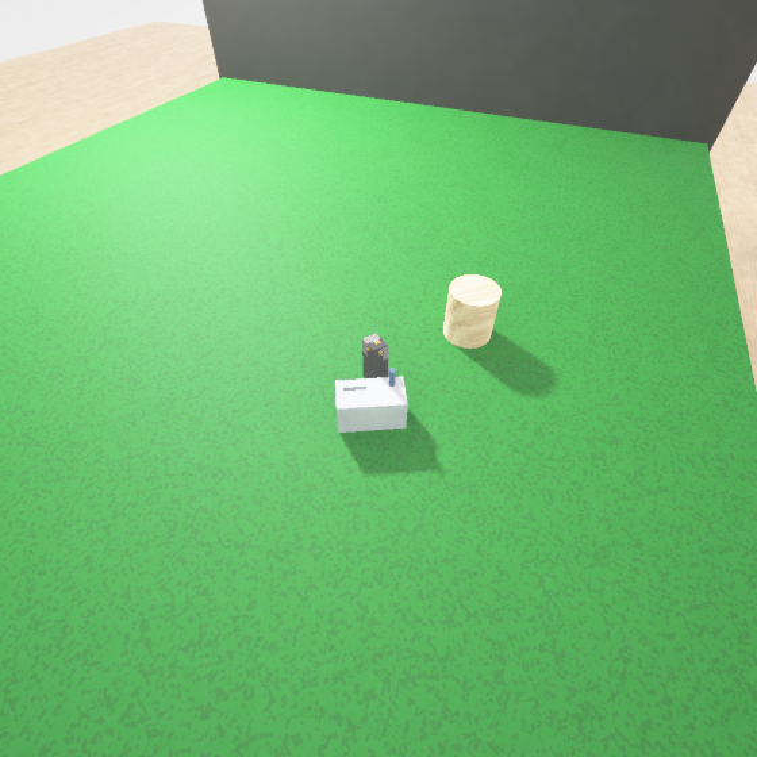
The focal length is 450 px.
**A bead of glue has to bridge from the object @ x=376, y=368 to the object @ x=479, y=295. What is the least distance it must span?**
approximately 9.8 cm

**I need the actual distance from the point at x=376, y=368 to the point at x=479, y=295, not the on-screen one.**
approximately 13.8 cm

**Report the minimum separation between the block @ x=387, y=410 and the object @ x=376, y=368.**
approximately 1.1 cm

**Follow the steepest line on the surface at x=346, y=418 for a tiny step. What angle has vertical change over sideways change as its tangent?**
approximately 90 degrees

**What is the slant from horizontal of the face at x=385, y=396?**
approximately 0 degrees

